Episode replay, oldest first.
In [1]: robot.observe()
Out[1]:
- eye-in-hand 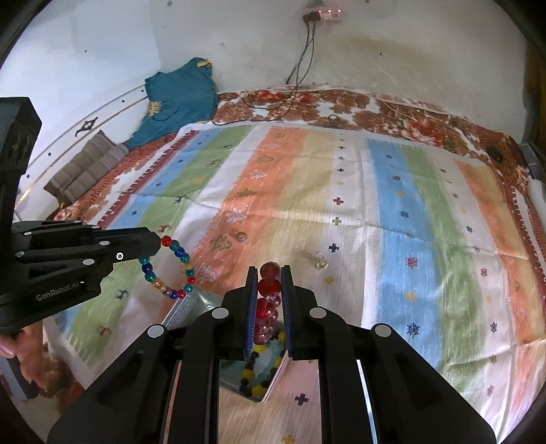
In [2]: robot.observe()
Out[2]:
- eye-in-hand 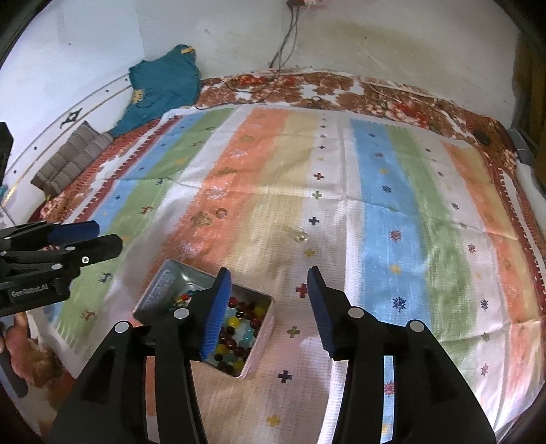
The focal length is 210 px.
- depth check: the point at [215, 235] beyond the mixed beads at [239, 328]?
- yes
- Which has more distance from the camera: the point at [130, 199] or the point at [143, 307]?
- the point at [130, 199]
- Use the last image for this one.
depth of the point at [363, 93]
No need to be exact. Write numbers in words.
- sixty-six centimetres
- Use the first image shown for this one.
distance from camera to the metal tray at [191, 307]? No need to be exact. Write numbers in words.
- twenty-four centimetres
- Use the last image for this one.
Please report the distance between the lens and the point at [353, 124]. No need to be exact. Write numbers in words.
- fifty-five centimetres
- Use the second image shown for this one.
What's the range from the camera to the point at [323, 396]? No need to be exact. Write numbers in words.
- sixteen centimetres
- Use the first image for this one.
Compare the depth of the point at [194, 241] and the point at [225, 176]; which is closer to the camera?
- the point at [194, 241]
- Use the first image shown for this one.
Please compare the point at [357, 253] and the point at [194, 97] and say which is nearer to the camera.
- the point at [357, 253]
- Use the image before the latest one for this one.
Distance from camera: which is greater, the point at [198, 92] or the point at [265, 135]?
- the point at [198, 92]
